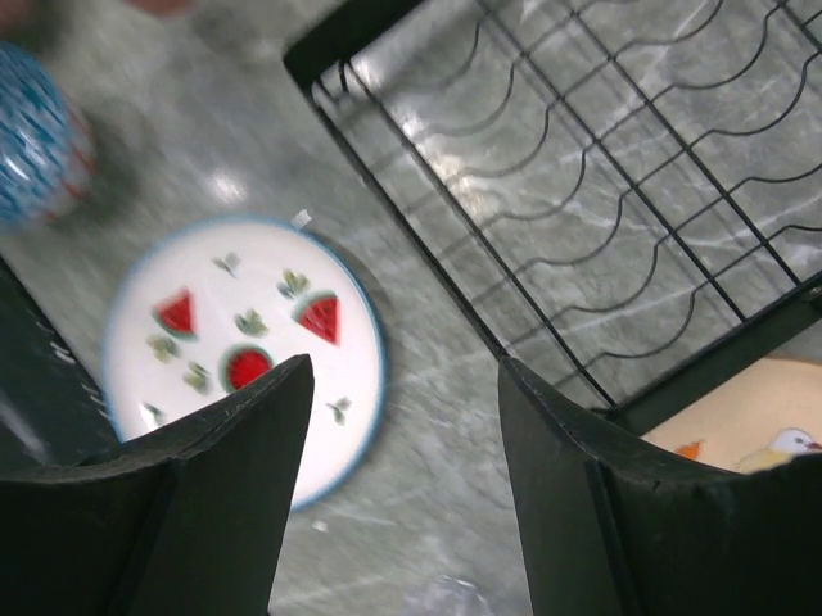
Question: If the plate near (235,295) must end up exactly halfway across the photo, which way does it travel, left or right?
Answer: right

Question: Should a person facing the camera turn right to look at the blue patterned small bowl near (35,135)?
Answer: yes

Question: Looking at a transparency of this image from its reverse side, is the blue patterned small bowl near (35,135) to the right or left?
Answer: right

